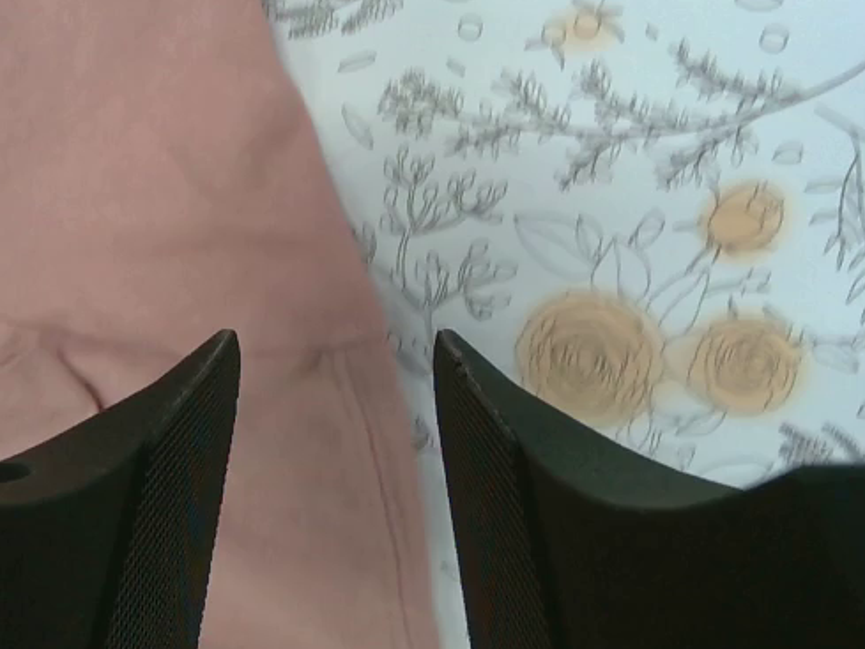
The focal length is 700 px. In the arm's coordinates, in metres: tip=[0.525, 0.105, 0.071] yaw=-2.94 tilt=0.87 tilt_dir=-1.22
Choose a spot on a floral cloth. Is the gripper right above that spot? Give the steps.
Floral cloth: at (597, 55)
Where the gripper would land: (368, 319)
Gap right in the image ~ 0.063 m
Gap up in the image ~ 0.074 m
Image right, in the arm's axes = (cos(yaw), sin(yaw)) = (cos(-2.94), sin(-2.94)) = (-0.980, -0.200)
Image up, in the arm's axes = (-sin(yaw), cos(yaw)) = (0.200, -0.980)
Move = gap right * image right + gap up * image up = 0.063 * (-0.980, -0.200) + 0.074 * (0.200, -0.980) = (-0.047, -0.085) m
New position = tip + move = (0.525, 0.105) + (-0.047, -0.085) = (0.478, 0.020) m
Distance to move = sqrt((-0.047)**2 + (-0.085)**2) = 0.097 m
Lined up (within 0.02 m)? 0.097 >= 0.02, so no
